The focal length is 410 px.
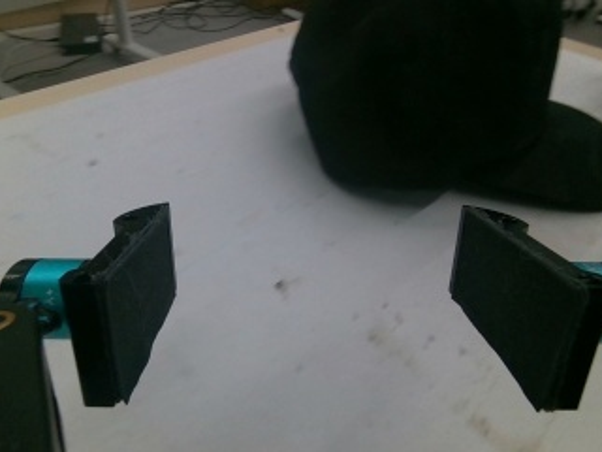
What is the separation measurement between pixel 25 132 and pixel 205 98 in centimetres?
13.4

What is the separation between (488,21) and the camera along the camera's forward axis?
20.4 cm

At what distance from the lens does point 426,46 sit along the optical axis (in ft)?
0.696

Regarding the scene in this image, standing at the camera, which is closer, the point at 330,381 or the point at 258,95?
the point at 330,381

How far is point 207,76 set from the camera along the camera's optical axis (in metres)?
0.362

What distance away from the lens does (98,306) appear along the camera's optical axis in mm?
68

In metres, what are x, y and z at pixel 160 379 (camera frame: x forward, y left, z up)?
(0.163, 0.057, -0.063)

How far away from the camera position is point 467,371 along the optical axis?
181mm

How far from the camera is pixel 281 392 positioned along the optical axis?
6.49 inches

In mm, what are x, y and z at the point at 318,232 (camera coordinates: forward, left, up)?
(232, -10, -4)

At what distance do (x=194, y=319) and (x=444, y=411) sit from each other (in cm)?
11.2

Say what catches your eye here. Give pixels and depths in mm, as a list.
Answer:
- cap [431,85]: 219 mm

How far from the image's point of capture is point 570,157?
0.909 feet

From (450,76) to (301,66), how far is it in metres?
0.096

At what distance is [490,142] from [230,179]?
0.501ft

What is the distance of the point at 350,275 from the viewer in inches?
8.35

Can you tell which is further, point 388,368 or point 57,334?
point 388,368

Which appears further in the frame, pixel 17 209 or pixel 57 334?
pixel 17 209
